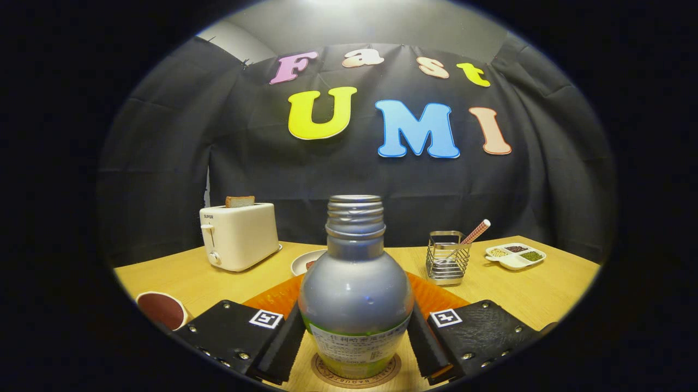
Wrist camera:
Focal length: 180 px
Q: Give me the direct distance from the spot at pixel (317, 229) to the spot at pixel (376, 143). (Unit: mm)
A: 436mm
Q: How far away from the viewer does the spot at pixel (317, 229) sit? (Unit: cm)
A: 66.6cm
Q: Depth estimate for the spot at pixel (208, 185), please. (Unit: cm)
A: 74.3cm
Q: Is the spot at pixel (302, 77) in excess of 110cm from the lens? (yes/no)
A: No
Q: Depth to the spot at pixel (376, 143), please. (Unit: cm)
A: 63.2cm
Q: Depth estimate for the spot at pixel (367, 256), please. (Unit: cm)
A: 8.5cm
